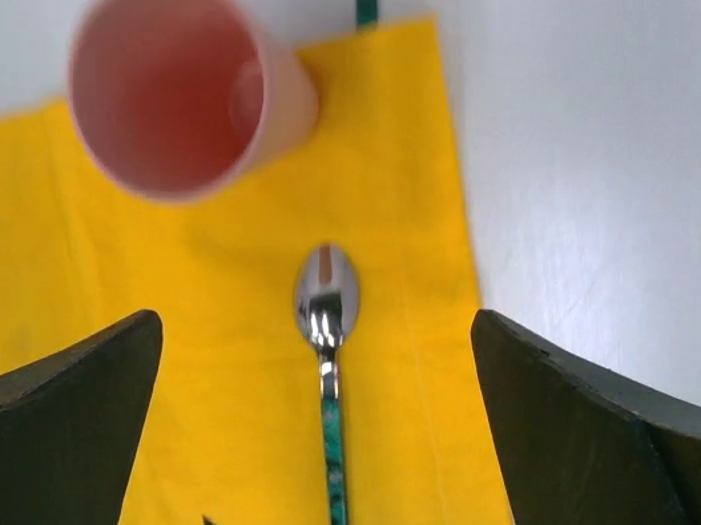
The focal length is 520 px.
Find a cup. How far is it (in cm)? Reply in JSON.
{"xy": [188, 97], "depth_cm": 28.1}
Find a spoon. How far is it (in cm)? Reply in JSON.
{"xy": [326, 290], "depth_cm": 33.4}
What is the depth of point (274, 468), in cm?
36.6
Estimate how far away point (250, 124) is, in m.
0.33
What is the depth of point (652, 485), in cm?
6.9
